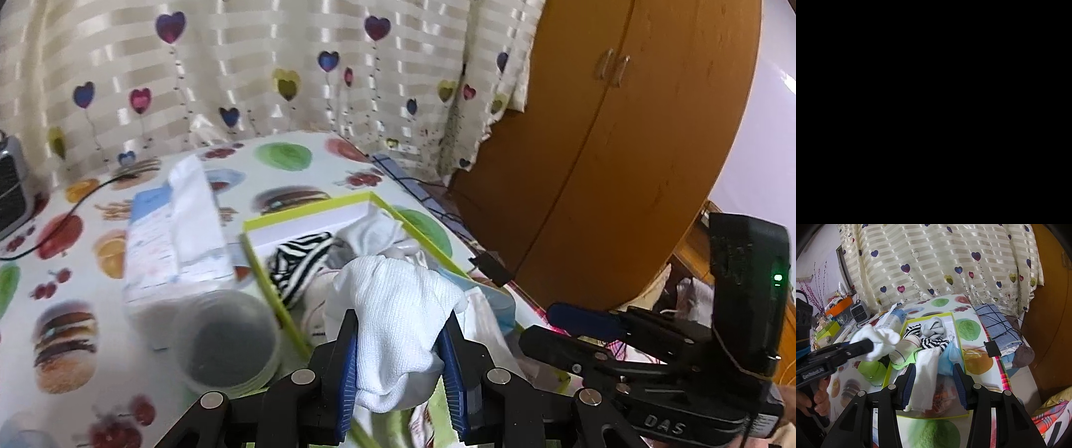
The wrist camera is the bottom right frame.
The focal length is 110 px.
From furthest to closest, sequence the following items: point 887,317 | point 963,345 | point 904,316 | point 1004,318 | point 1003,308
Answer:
point 1003,308 → point 1004,318 → point 904,316 → point 887,317 → point 963,345

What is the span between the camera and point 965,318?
0.333m

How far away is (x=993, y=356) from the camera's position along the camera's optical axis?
8.04 inches

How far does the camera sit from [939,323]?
237mm

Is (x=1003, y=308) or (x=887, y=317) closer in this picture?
(x=887, y=317)

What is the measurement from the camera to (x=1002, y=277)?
51.3 cm

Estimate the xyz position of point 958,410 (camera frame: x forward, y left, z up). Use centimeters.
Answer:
(12.2, -3.6, -9.9)

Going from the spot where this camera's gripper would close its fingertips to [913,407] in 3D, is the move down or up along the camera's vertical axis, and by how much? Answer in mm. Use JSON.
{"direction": "down", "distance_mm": 54}

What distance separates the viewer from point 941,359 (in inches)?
7.04

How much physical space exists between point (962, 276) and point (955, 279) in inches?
1.94

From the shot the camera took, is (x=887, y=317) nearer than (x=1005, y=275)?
Yes

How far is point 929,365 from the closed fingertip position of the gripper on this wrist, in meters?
0.026

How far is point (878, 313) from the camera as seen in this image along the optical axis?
60.2 centimetres

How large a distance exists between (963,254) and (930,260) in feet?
0.669

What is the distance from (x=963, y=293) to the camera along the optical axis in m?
0.613

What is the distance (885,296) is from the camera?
0.627 m

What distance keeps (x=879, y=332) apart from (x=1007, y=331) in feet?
1.957

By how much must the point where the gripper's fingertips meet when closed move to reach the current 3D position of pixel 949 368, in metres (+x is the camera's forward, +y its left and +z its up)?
(0.038, -0.025, -0.010)

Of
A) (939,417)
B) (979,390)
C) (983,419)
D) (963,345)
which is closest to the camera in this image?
(983,419)

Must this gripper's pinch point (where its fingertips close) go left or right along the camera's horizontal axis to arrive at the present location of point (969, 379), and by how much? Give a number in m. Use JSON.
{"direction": "right", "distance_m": 0.031}

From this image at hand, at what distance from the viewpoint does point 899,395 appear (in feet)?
0.230

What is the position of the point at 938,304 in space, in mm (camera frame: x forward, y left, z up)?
(459, -24, 155)

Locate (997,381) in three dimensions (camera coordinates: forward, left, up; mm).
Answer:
(160, -121, -78)

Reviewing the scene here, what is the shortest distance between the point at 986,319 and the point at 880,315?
2.072 feet

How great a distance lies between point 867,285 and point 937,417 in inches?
31.76

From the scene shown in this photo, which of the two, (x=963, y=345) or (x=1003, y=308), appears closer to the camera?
(x=963, y=345)

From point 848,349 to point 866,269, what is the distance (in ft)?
2.368
